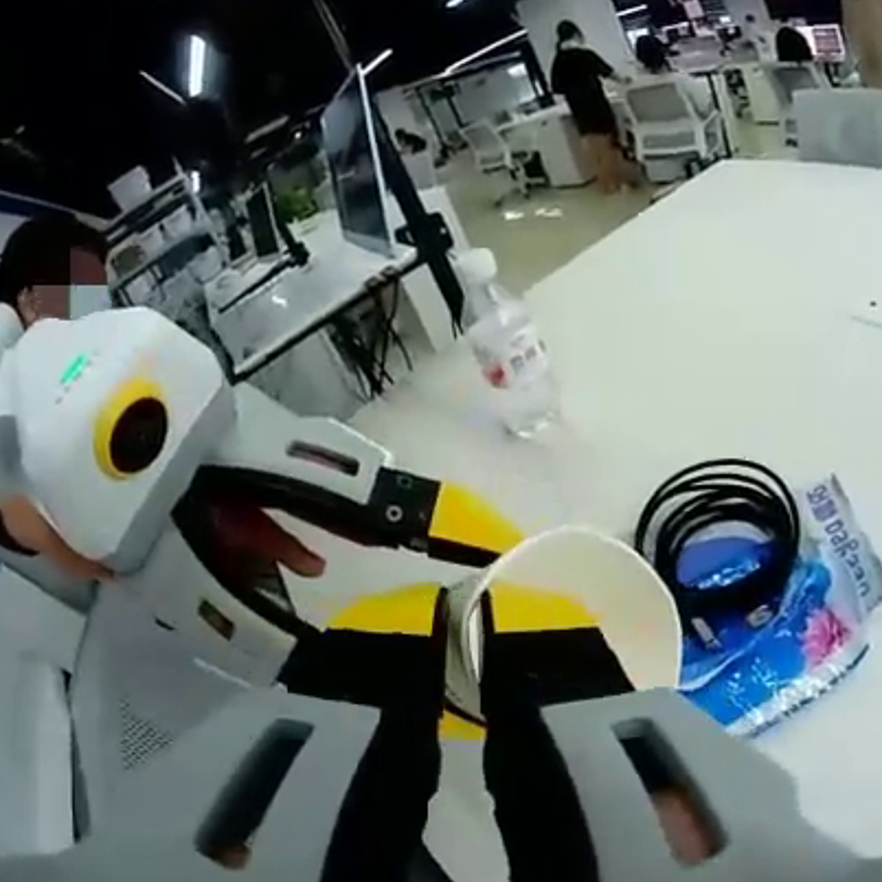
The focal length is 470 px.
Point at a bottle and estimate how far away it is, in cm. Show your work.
Position in the image: (503, 338)
Edges: (475, 353), (534, 329)
Apparent size = sqrt((534 - 475)^2 + (353 - 329)^2) = 64 px
Actual size ≈ 5.1 cm
Distance from the camera = focal length * actual size / apparent size = 470 * 5.1 / 64 = 37.5 cm
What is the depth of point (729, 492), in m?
0.26
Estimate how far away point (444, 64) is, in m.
4.42
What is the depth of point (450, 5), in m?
3.92
